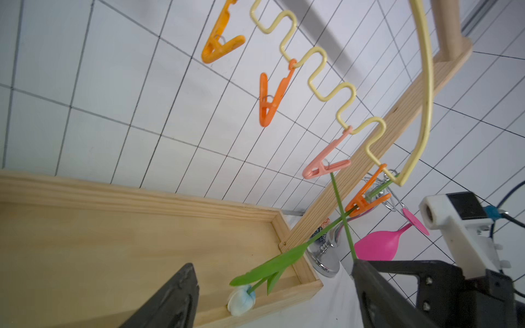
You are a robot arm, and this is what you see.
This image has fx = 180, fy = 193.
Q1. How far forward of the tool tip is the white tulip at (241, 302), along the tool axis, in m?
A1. Something like 0.102 m.

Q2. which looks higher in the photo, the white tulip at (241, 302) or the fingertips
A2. The fingertips are higher in the photo.

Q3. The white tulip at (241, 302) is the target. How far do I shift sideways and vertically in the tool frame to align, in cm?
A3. Shift 4.6 cm to the left and 21.8 cm down.

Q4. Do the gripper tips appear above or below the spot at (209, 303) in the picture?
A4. The gripper tips appear above the spot at (209, 303) in the picture.

